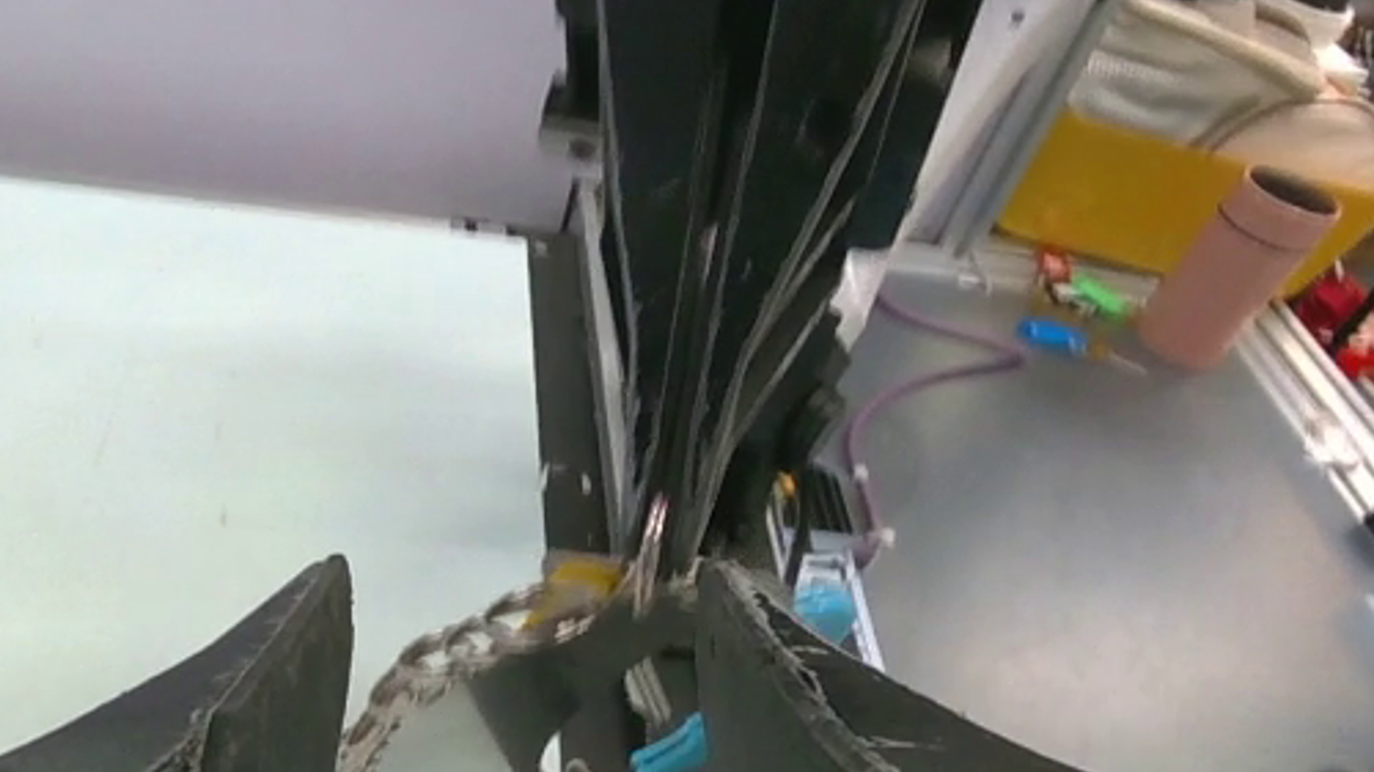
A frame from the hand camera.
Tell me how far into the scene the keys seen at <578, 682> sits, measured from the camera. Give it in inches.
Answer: 8.0 in
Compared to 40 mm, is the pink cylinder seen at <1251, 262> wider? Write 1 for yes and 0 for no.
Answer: 1
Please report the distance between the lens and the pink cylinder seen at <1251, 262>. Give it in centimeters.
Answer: 72.3 cm
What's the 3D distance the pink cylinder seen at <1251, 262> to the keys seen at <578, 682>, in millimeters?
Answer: 730 mm
